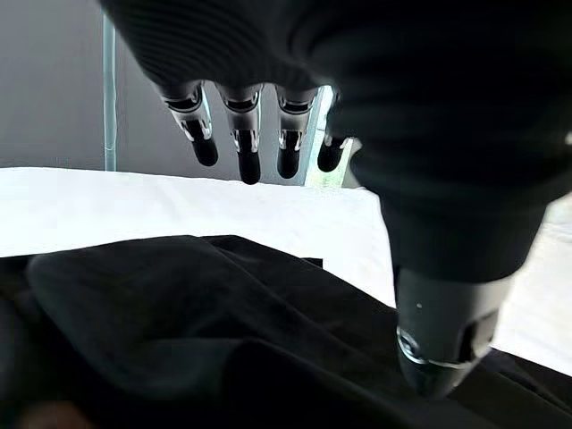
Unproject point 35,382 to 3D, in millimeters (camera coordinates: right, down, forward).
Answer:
(-123, 73, 132)

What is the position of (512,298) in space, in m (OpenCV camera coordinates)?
(0.339, 0.104, 0.432)

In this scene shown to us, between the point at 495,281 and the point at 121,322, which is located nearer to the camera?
the point at 495,281

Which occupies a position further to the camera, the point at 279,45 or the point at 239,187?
the point at 239,187

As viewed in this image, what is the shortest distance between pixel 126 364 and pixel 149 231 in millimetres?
359

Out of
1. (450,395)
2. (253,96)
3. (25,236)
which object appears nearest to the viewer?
(253,96)

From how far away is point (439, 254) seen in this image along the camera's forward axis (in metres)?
0.064

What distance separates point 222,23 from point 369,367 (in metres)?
0.177

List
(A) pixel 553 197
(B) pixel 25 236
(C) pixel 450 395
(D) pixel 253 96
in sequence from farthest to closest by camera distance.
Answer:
(B) pixel 25 236 > (C) pixel 450 395 > (D) pixel 253 96 > (A) pixel 553 197

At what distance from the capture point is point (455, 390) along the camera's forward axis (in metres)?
0.173

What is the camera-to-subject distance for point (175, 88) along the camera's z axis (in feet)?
0.360

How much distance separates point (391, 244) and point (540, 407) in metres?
0.180

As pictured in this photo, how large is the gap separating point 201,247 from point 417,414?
18.8cm

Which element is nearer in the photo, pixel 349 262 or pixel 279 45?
pixel 279 45

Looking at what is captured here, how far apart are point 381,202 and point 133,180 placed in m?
0.726

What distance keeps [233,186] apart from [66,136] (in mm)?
555

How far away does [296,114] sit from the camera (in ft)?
0.484

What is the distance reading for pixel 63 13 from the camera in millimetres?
760

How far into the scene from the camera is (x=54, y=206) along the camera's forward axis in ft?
1.589

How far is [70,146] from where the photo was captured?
85.7 cm

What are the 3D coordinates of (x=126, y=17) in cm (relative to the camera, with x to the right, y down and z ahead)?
(-4.0, -5.1, 6.7)

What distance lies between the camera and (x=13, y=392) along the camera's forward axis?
12.5 centimetres

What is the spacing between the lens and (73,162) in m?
0.873
